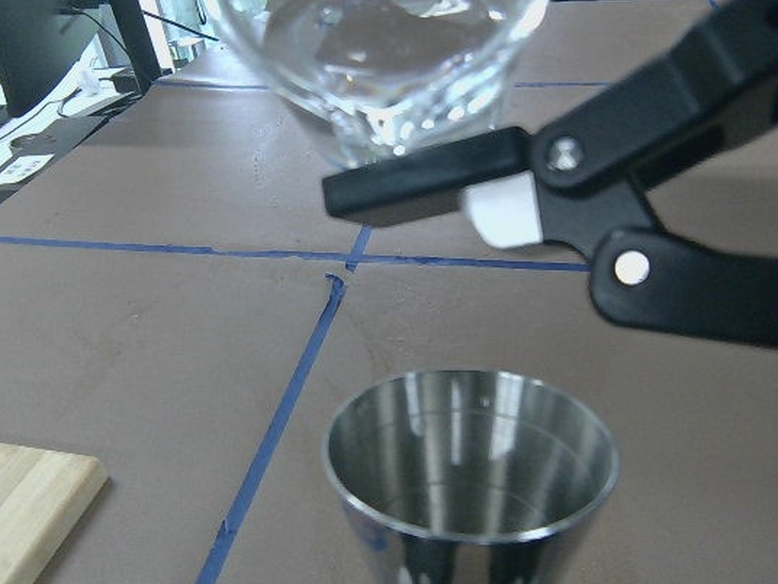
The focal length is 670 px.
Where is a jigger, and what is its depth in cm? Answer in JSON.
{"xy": [471, 477], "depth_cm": 18.9}
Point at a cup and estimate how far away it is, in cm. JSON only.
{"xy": [386, 41], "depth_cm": 11.2}
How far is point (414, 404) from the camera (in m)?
0.185
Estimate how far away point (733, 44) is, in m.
0.091
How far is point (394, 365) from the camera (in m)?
0.456
